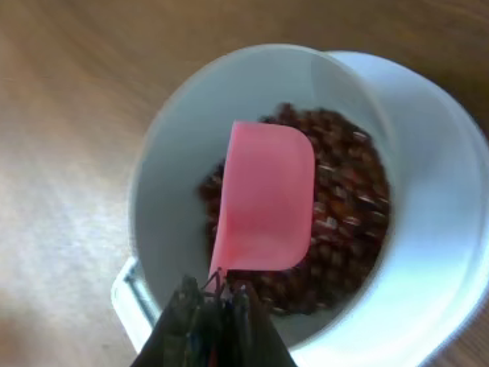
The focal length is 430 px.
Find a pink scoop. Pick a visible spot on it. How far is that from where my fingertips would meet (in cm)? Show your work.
Where the fingertips would meet: pixel (222, 301), depth: about 9.5 cm
Pink scoop: pixel (262, 236), depth: about 10.4 cm
Forward = object depth - fingertip depth = 10.4 - 9.5 = 0.9 cm
Right of the fingertips: about 1.0 cm
Down from the fingertips: about -1.3 cm
Straight-line distance = sqrt(forward^2 + right^2 + down^2) = sqrt(0.9^2 + 1.0^2 + (-1.3)^2) = 1.9 cm
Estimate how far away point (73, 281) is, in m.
0.340
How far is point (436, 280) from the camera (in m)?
0.162
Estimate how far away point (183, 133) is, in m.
0.209
